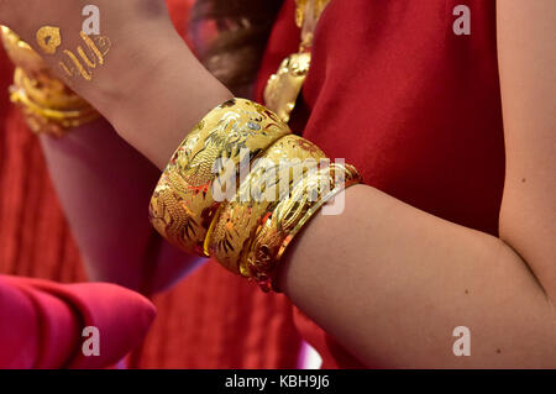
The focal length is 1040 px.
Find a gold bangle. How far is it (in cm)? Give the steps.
Location: (200, 172)
Opposite edges: (161, 234), (255, 103)
Apparent span = sqrt((255 - 161)**2 + (234 - 103)**2) = 161 px
Actual span ~ 6.4 cm
Distance from the camera = focal length * actual span / apparent span = 1040 * 6.4 / 161 = 41.3 cm
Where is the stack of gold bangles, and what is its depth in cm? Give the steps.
Location: (248, 198)
Opposite edges: (157, 227), (350, 166)
Apparent span = sqrt((350 - 157)**2 + (227 - 166)**2) = 202 px
Actual span ~ 8.0 cm
Distance from the camera = focal length * actual span / apparent span = 1040 * 8.0 / 202 = 41.2 cm
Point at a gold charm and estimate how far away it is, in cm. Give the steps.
Location: (287, 84)
Opposite edges: (274, 111), (304, 52)
Apparent span = sqrt((304 - 274)**2 + (111 - 52)**2) = 66 px
Actual span ~ 3.4 cm
Distance from the camera = focal length * actual span / apparent span = 1040 * 3.4 / 66 = 53.6 cm
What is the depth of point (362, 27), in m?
0.49
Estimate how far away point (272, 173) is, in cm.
40.4
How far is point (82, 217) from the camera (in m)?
0.67
